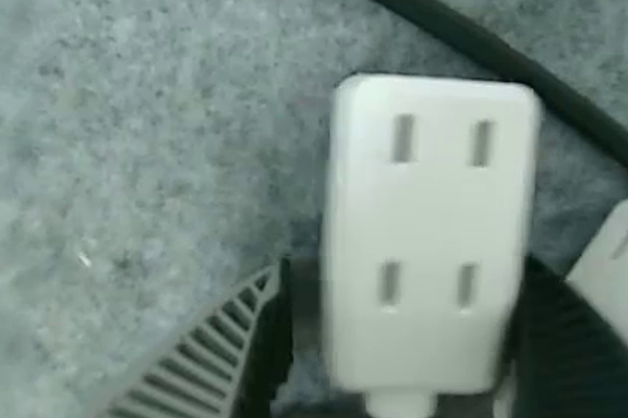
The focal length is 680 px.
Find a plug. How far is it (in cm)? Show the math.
Pixel: (430, 153)
Opposite edges: (324, 244), (520, 258)
Size in the image = sqrt((520 - 324)**2 + (258 - 244)**2) = 196 px
Physical size ~ 3.0 cm
Distance = focal length * physical size / size in the image = 680 * 3.0 / 196 = 10.4 cm
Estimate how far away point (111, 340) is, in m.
0.117
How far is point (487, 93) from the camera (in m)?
0.099
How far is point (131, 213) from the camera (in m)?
0.114
